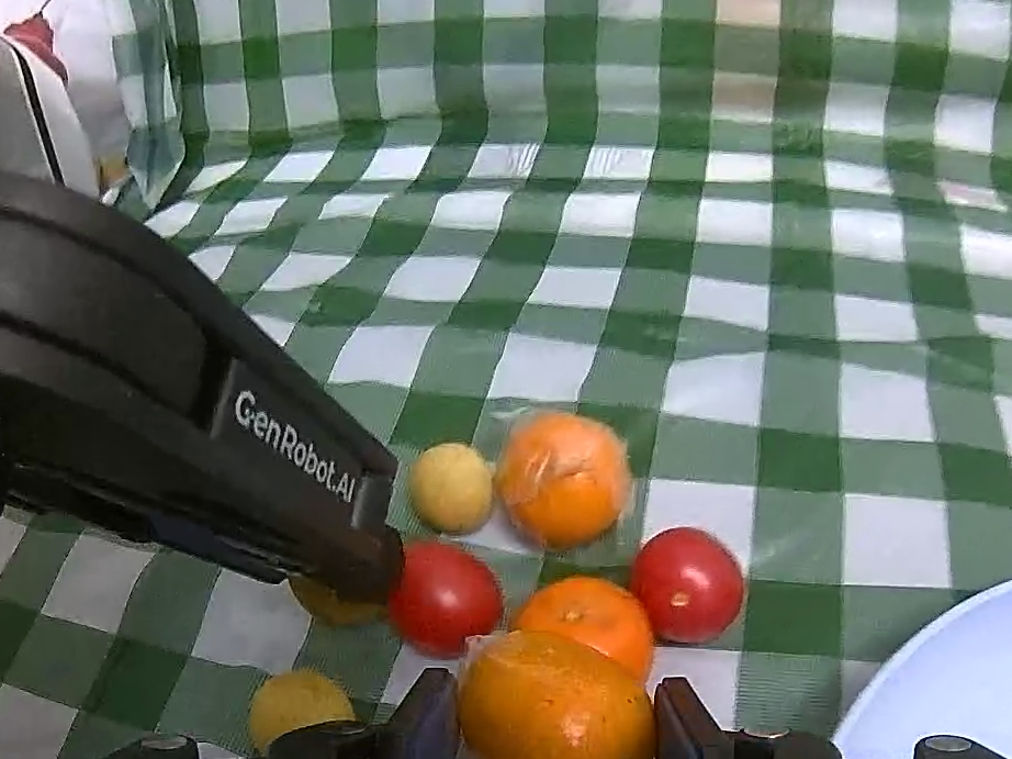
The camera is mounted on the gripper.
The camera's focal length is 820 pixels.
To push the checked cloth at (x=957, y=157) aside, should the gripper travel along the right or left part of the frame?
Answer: right
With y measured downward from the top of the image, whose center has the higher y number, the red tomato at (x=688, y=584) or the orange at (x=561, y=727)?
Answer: the orange
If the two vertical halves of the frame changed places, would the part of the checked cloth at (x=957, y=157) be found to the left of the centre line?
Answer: yes
